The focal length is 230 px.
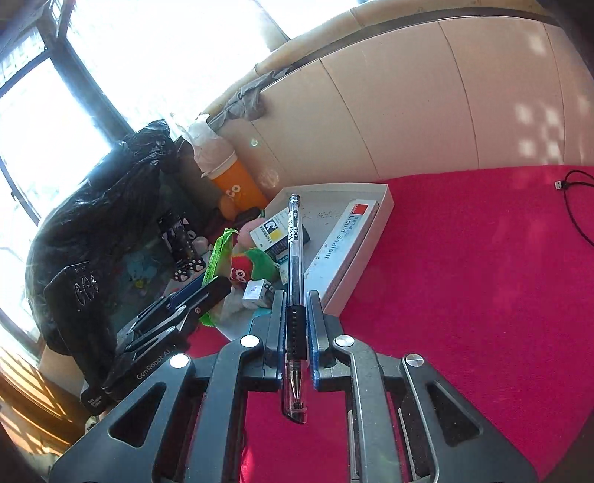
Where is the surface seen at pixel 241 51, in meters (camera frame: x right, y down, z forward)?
(-0.142, -0.519, 0.447)

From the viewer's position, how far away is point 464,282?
201 millimetres

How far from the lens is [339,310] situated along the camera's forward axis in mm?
267

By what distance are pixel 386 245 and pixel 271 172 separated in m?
0.329

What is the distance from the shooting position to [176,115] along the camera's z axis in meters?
0.717

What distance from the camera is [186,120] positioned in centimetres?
72.2

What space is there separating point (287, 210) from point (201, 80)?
58.8cm

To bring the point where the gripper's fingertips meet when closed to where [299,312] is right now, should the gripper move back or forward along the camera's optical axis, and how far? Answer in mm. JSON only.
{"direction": "back", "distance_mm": 21}

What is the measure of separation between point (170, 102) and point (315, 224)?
77.6 cm

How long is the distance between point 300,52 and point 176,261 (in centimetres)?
54.8

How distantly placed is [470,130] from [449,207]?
0.136 metres

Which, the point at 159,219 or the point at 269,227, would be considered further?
the point at 159,219

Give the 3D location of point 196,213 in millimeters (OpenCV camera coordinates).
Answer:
(-329, -100, 717)

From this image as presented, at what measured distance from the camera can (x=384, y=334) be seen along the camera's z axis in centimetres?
22.3

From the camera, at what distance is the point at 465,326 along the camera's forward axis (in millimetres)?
172

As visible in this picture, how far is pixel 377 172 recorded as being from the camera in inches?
15.73

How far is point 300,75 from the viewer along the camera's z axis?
305mm

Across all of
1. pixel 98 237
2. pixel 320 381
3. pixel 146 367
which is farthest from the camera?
pixel 98 237

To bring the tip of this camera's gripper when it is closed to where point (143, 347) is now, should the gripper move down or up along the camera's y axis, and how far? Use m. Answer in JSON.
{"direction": "down", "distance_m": 0.036}

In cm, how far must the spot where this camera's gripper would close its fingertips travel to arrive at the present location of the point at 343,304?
15.9

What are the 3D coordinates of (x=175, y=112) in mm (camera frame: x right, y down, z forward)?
(-471, -517, 707)

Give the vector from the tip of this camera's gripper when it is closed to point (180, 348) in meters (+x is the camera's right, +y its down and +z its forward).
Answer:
(-0.079, 0.036, 0.002)

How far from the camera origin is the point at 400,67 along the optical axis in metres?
0.230

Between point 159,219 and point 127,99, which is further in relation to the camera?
point 127,99

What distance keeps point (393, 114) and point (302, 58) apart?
0.185 m

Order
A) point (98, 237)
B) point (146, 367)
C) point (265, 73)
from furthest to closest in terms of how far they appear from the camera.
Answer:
point (98, 237) > point (265, 73) > point (146, 367)

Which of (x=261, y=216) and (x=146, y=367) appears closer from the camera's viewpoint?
(x=146, y=367)
